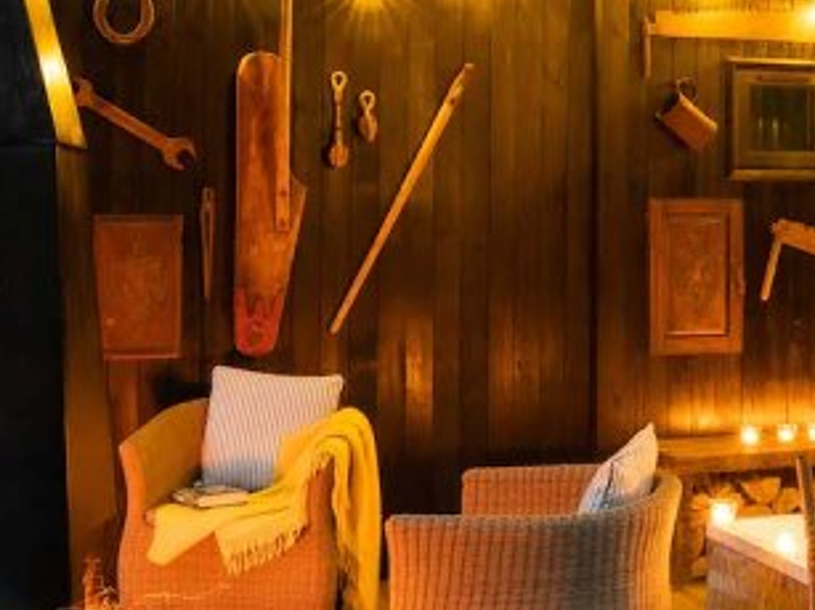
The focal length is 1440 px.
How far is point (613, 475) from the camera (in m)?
3.531
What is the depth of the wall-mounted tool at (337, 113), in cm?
527.7
